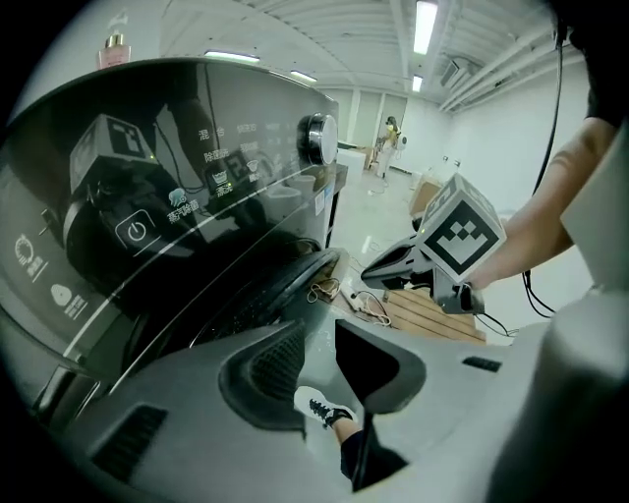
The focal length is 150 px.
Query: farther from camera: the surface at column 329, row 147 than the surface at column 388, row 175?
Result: no
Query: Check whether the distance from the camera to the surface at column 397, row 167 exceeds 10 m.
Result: no
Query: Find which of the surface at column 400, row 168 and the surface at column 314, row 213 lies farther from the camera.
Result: the surface at column 400, row 168
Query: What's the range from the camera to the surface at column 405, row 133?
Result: 3.59 m
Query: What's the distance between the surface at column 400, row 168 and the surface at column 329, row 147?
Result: 5.63 m
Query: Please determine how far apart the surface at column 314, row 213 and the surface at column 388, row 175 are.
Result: 4.89 m
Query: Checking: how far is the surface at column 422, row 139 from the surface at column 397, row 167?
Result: 1.22 m
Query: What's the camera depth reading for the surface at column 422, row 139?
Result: 3.41 m
